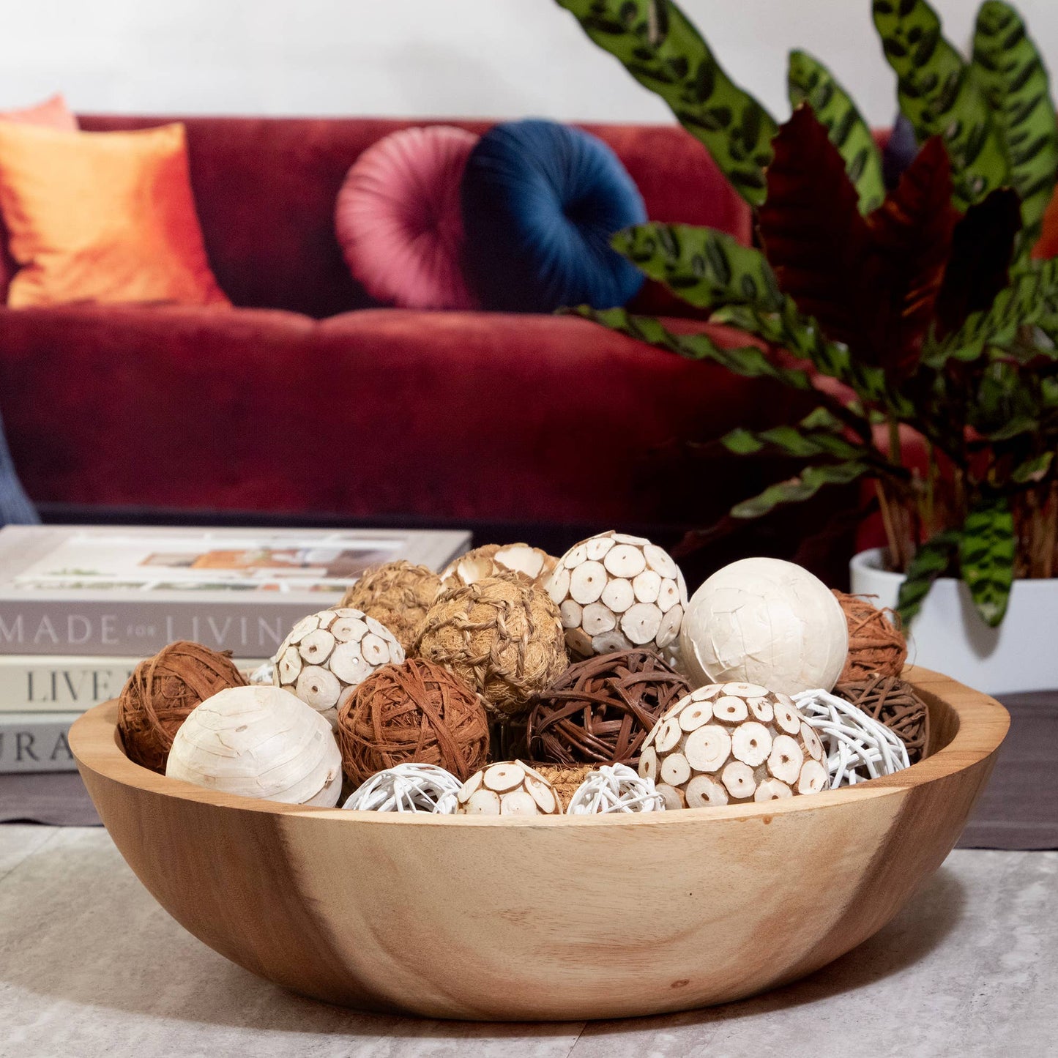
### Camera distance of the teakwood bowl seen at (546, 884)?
814 mm

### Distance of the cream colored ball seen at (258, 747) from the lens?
855 mm

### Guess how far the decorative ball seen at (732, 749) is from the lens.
844 mm

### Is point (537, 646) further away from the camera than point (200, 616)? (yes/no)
No

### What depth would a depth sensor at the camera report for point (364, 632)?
929 mm

